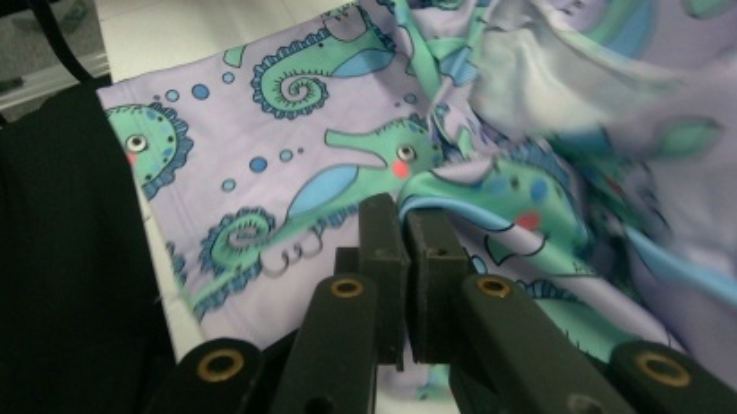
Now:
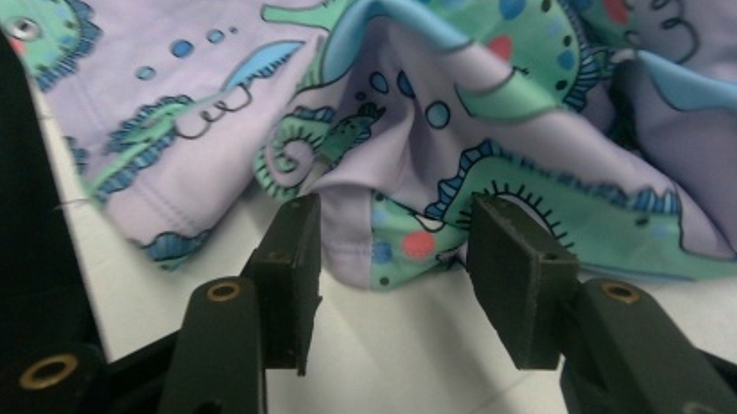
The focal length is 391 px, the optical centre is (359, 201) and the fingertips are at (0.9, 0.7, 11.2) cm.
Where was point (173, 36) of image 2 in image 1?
[251, 153]
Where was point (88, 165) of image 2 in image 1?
[187, 276]
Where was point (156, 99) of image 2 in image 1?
[239, 209]
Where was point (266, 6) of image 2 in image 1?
[328, 130]
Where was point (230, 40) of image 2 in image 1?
[298, 159]
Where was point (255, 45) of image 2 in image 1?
[319, 166]
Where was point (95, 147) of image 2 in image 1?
[190, 255]
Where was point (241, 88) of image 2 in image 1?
[314, 234]
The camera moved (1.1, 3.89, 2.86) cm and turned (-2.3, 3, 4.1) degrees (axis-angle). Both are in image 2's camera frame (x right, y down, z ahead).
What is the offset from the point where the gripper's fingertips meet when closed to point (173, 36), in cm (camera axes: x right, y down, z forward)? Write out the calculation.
Match in image 1: (251, 153)
Lens distortion: small
With the camera's turn undone = (251, 153) rotated by (2.3, -3, -4.1) degrees = (224, 145)
Disparity in y = 145 − 36 = 109 px
Pixels from centre = 145 − 201 = -56 px
Depth = (focal length × move down − pixels from centre × move ahead) / disparity = (391 × 3.89 − (-56) × 2.86) / 109 = (1520.99 − (-160.16)) / 109 = 1681.15 / 109 = 15.4 cm
Right of the camera = (x − centre x) × depth / focal length = (173 − 359) × 15.4 / 391 = -7.3 cm
Down from the camera = (y − centre y) × depth / focal length = (36 − 201) × 15.4 / 391 = -6.5 cm
Offset = (right, down, depth) − fingertips = (-7.3, -6.5, 15.4) − (0.9, 0.7, 11.2) = (-8.2, -7.2, 4.2) cm
Would closing now pinch that exact spot? no
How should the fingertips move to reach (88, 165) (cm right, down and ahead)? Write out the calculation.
Match in image 1: (187, 276)
Lens distortion: small
With the camera's turn undone = (187, 276) rotated by (2.3, -3, -4.1) degrees = (169, 274)
Disparity in y = 274 − 165 = 109 px
Pixels from centre = 274 − 201 = 73 px
Depth = (focal length × move down − pixels from centre × move ahead) / disparity = (391 × 3.89 − 73 × 2.86) / 109 = (1520.99 − 208.78) / 109 = 1312.21 / 109 = 12.0 cm
Right of the camera = (x − centre x) × depth / focal length = (88 − 359) × 12.0 / 391 = -8.3 cm
Down from the camera = (y − centre y) × depth / focal length = (165 − 201) × 12.0 / 391 = -1.1 cm
Offset = (right, down, depth) − fingertips = (-8.3, -1.1, 12.0) − (0.9, 0.7, 11.2) = (-9.2, -1.8, 0.8) cm
Would closing now pinch that exact spot? no
